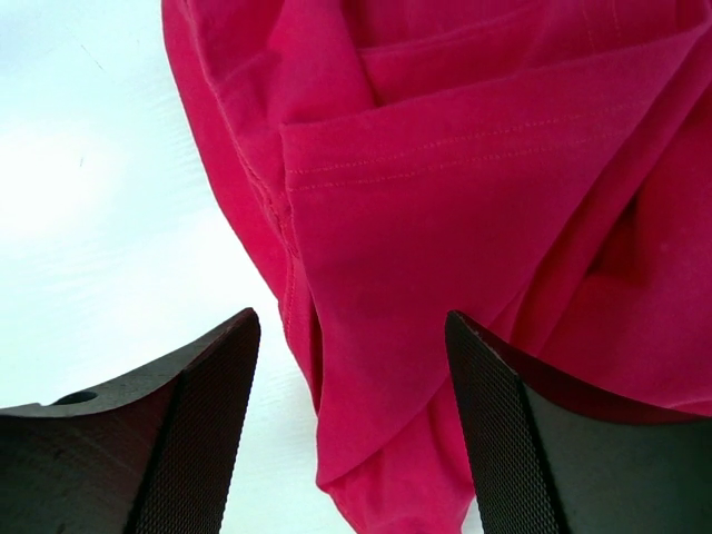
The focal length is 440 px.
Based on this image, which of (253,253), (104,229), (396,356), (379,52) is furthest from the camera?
(104,229)

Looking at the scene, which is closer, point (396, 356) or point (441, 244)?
point (441, 244)

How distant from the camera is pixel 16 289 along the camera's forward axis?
26.2 cm

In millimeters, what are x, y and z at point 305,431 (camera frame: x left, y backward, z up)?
(29, -245, -93)

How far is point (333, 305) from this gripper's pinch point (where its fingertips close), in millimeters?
25

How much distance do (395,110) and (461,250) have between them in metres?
0.051

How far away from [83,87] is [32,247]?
9.9 centimetres

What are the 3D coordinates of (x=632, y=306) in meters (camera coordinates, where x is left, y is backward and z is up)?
(-0.094, -0.147, -0.014)

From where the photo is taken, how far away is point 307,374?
0.212m

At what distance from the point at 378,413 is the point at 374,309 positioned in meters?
0.049

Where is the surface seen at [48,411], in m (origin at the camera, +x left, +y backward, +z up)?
(0.047, -0.066, -0.022)

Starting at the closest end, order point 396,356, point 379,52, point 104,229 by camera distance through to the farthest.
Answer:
point 379,52, point 396,356, point 104,229

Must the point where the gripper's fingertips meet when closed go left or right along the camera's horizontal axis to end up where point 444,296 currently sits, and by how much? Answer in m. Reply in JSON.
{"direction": "right", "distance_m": 0.034}

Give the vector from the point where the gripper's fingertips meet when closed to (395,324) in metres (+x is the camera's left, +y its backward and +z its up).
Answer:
(-0.017, -0.016, -0.004)

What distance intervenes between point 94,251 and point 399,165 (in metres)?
0.198

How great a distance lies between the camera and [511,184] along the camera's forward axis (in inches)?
5.31

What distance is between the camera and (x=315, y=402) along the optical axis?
214 millimetres

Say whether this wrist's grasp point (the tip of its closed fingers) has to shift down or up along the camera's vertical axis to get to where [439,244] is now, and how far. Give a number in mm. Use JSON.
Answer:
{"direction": "up", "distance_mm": 26}

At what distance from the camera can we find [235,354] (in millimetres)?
118

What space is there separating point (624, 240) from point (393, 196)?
8.4cm

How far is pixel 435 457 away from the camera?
0.610 ft

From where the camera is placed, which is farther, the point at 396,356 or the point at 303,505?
the point at 303,505

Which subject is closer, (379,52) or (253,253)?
(379,52)

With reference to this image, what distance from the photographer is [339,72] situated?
0.144 m

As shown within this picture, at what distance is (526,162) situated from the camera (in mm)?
131

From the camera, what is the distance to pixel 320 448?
205mm
